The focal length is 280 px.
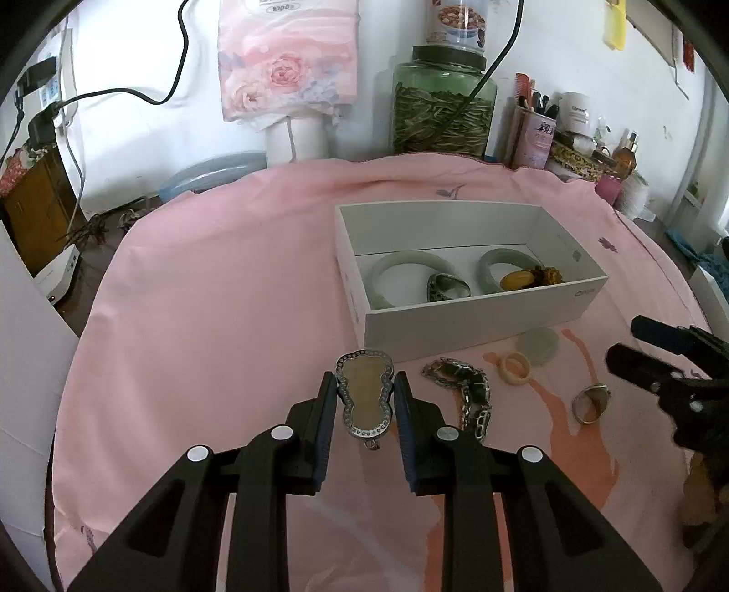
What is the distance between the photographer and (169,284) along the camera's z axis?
0.184 meters

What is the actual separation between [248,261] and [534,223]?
0.815 ft

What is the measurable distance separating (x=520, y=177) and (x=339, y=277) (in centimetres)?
29.7

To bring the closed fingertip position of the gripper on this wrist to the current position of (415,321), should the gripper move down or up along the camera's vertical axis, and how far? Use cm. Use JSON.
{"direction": "up", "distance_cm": 2.9}

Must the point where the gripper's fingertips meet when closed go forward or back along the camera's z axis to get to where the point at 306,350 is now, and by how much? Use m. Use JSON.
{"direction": "forward", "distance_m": 0.026}

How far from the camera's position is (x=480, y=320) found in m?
0.140

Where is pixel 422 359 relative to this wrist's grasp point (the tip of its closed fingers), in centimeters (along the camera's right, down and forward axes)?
(3.2, -0.7, 2.5)

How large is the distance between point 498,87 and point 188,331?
466mm

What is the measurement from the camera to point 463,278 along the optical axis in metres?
0.196

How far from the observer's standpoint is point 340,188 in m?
0.242

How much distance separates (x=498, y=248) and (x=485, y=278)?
0.132ft

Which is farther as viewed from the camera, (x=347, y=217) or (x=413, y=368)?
(x=347, y=217)

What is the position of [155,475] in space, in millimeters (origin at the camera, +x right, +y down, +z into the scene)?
(-114, 90, 99)

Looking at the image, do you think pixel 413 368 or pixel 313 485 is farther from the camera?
pixel 413 368

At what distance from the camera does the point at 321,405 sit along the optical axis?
0.093 m

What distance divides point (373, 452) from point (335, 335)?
2.79 inches

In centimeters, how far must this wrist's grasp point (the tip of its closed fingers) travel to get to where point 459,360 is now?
6.1

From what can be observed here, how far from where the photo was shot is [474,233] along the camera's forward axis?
0.699ft

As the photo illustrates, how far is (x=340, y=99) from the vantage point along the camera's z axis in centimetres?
20.1

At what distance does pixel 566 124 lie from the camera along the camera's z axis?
27.5 centimetres

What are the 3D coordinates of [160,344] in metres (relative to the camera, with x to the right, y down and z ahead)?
(-0.138, 0.024, 0.151)

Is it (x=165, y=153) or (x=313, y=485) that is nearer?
(x=313, y=485)

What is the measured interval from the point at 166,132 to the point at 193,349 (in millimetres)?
334

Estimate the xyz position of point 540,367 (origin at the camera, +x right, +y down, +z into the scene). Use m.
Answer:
(0.112, 0.037, 0.152)

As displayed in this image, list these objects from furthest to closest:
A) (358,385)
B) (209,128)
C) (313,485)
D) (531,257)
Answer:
(209,128), (531,257), (358,385), (313,485)

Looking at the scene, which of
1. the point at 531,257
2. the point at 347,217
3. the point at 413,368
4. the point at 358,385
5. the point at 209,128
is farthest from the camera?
the point at 209,128

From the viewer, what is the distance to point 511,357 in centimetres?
15.7
